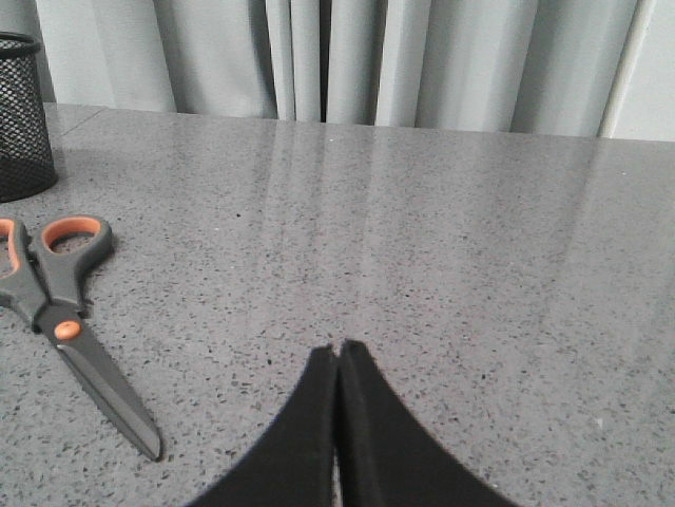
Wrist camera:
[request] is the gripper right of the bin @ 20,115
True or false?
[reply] True
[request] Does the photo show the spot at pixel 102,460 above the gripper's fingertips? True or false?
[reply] False.
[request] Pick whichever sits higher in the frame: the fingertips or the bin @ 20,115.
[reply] The bin @ 20,115 is higher in the frame.
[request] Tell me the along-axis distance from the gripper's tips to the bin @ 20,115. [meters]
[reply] 0.253 m along the approach axis.
